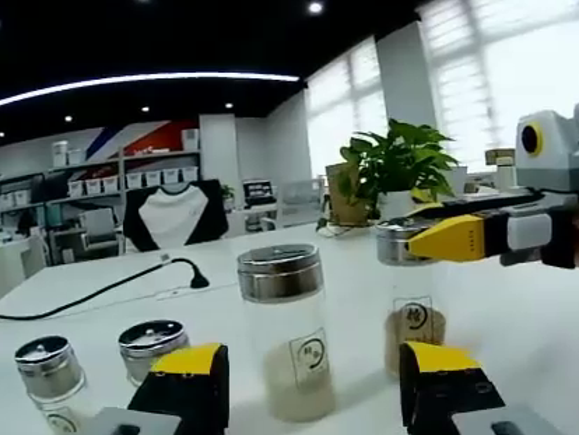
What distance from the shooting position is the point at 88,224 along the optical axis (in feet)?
12.538

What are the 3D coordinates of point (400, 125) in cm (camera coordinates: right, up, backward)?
(35.4, 30.0, -86.6)

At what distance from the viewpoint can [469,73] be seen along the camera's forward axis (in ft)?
6.522

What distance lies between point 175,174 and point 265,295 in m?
5.161

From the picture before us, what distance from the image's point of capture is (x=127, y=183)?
14.699ft

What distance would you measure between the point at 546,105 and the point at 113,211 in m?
5.818

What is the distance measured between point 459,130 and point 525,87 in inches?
30.12

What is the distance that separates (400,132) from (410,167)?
13.0 cm

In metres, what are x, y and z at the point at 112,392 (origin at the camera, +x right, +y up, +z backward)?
(-0.174, -0.164, -0.206)

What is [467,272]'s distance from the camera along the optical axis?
43.5 centimetres

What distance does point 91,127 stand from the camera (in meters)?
4.408

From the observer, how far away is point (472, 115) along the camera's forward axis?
207.1 cm

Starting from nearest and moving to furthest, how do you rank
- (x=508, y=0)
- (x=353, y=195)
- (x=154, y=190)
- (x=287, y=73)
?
(x=353, y=195) < (x=154, y=190) < (x=508, y=0) < (x=287, y=73)

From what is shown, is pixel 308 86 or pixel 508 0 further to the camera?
pixel 308 86

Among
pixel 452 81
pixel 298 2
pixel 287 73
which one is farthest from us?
pixel 287 73

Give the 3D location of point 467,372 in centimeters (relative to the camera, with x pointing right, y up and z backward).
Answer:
(5.8, -5.3, -7.5)

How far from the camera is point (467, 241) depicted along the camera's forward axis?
15.2 cm

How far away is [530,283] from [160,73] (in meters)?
4.043

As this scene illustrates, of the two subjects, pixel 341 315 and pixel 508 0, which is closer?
pixel 341 315

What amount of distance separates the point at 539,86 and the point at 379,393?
8.068 feet

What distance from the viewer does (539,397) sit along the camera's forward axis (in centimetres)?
12.4

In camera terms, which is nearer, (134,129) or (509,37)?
(509,37)

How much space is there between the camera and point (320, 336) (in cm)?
17.8
